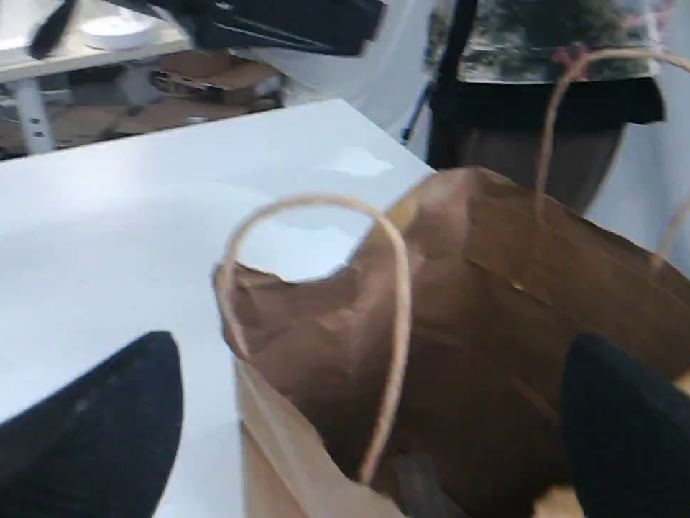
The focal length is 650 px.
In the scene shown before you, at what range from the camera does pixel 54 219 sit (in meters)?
0.843

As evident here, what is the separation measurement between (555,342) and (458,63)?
472 millimetres

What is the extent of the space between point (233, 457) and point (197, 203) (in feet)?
1.355

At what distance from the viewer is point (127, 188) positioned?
0.904 metres

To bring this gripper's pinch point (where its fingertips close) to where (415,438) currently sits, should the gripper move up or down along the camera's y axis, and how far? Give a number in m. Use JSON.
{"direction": "down", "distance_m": 0.116}

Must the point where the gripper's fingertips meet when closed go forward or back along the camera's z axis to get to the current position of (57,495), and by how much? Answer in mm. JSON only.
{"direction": "back", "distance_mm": 44}

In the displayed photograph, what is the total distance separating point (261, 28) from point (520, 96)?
49.9 centimetres

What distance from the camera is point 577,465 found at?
11.3cm

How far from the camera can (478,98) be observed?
2.579 feet

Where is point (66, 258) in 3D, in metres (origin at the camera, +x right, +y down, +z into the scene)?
(-0.321, -0.001, 0.774)

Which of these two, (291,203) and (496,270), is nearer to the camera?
(496,270)

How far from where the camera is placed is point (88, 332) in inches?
26.43

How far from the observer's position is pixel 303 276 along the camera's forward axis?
74.6 cm

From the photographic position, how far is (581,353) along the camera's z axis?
11.1 centimetres

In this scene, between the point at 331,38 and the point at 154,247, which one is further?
the point at 154,247

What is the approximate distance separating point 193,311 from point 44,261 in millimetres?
205

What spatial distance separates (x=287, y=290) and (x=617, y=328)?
186 millimetres

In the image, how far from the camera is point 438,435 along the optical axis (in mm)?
502

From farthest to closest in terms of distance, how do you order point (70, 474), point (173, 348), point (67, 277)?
point (67, 277) → point (173, 348) → point (70, 474)

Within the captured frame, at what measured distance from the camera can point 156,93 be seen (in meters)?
2.740

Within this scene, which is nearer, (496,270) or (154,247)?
(496,270)

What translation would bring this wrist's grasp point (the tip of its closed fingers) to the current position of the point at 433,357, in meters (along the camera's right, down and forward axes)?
(0.060, 0.049, 0.356)

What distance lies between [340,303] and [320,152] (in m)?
0.618

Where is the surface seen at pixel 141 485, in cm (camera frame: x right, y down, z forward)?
(-3.1, 3.5, 10.5)

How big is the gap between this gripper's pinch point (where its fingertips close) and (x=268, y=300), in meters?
0.266

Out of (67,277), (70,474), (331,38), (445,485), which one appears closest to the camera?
(70,474)

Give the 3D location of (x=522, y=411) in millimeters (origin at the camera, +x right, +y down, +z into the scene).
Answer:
(120, 103, 445)
